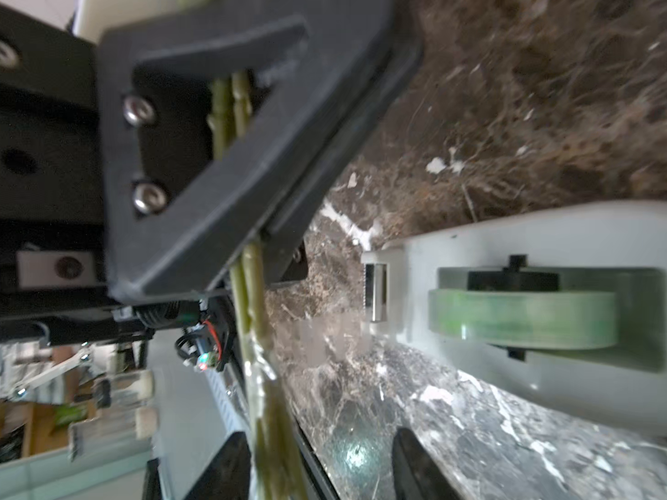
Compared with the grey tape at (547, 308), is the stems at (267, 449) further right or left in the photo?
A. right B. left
B
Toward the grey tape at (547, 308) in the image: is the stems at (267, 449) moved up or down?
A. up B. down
A
